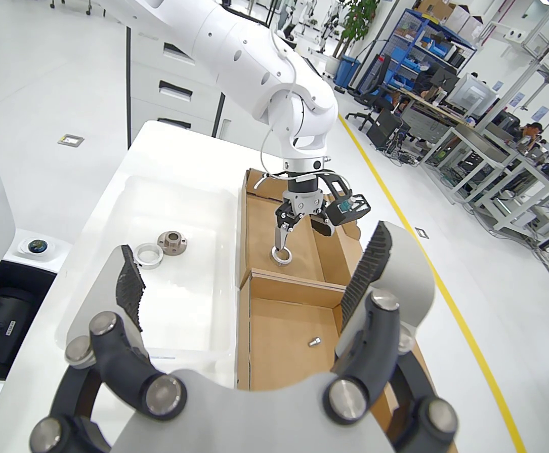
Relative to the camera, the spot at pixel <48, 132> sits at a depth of 1.6 m.
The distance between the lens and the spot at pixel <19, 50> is 2.1 m.
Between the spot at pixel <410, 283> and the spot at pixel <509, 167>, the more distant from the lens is the spot at pixel <509, 167>.
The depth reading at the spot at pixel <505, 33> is 4.2 m.
